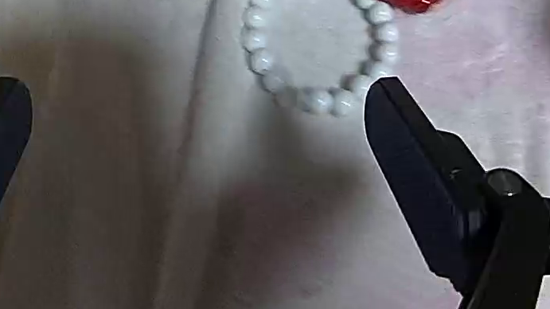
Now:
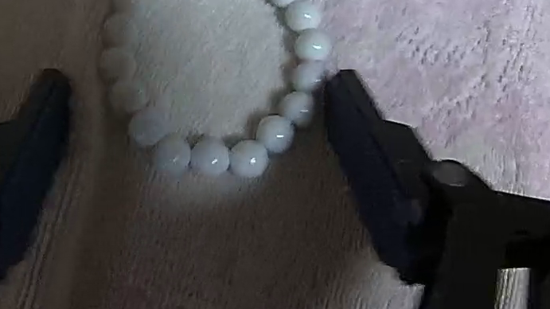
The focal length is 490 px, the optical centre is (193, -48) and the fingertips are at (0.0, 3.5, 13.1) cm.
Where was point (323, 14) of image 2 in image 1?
[394, 11]
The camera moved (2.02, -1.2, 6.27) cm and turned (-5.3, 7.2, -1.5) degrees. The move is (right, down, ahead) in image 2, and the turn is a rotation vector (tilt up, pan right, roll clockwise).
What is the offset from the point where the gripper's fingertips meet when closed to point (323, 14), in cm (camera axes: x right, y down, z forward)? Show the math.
In image 1: (394, 11)
Lens distortion: too large to triangulate
Estimated depth ≈ 13.6 cm
Right of the camera = (x - centre x) × depth / focal length = (323 - 193) × 13.6 / 490 = 3.6 cm
Down from the camera = (y - centre y) × depth / focal length = (14 - (-48)) × 13.6 / 490 = 1.7 cm
From the fingertips = (right, down, depth) - fingertips = (3.6, 1.7, 13.6) - (0.0, 3.5, 13.1) = (3.6, -1.8, 0.5) cm
Would closing now pinch that exact spot? maybe
